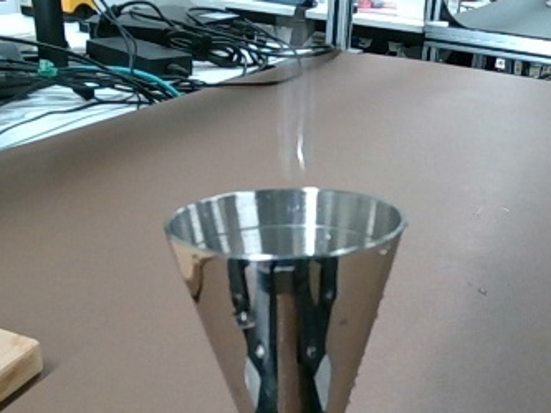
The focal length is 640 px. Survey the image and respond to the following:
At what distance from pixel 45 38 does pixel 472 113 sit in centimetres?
61.6

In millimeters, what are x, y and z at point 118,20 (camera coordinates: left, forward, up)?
(268, 1136, 321)

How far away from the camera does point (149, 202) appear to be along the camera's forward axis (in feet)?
1.831

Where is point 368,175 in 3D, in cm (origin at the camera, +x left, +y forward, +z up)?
(-9.4, 64.0, 3.1)

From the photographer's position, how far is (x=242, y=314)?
0.360 feet

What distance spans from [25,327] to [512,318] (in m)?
0.299

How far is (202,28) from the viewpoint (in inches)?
45.06

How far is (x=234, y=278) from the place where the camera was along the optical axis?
0.351 ft

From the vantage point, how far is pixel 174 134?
0.734m

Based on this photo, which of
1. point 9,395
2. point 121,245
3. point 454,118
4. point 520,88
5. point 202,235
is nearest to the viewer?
point 202,235

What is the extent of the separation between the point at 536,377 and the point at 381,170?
13.10 inches

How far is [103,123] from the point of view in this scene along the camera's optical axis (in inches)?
30.19

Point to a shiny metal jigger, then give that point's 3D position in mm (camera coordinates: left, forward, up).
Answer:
(283, 306), at (-2, 107, -17)

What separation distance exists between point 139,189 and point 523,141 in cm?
47.7

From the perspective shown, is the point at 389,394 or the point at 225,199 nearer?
the point at 225,199

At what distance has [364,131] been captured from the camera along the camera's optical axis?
78.4 centimetres

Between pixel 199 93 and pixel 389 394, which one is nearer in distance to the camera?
pixel 389 394

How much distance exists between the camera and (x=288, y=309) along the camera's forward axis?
0.107m
